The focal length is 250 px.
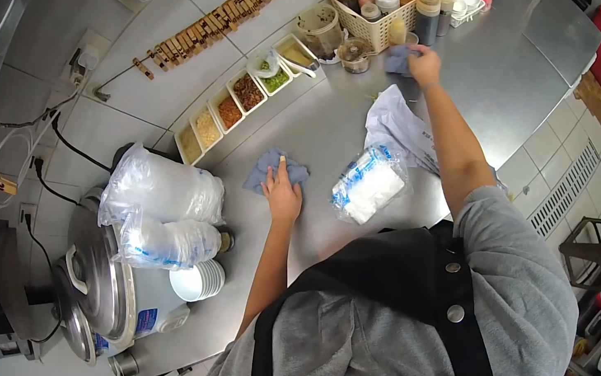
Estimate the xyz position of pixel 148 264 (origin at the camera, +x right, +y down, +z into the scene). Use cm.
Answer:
(-29.1, 14.2, 40.1)

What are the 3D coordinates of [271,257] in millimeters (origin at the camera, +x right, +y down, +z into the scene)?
(-58, 134, 478)

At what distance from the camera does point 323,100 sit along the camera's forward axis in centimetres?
65.2

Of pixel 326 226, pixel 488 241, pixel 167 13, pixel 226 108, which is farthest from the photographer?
pixel 226 108

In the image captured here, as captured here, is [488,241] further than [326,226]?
No

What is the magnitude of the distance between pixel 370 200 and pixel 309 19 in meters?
0.471

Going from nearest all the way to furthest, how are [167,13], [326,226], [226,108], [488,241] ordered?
[488,241] → [167,13] → [326,226] → [226,108]

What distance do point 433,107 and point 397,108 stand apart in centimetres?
11.7

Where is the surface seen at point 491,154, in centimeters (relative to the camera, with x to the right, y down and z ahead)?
(43.8, -7.7, 46.1)

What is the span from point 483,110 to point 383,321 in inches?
22.13

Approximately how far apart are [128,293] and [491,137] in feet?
2.985

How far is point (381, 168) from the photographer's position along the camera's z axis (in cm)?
51.4

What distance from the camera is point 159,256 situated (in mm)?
413

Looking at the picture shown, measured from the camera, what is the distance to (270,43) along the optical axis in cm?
57.6

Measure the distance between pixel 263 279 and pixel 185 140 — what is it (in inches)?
18.08

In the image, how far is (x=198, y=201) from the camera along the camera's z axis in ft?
1.841

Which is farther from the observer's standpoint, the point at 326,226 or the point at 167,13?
the point at 326,226

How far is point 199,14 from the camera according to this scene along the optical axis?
40.7 cm

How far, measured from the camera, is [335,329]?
7.62 inches

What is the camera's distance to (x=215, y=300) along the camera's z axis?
653 mm

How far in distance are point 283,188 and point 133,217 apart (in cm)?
32.3

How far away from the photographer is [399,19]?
1.515 ft
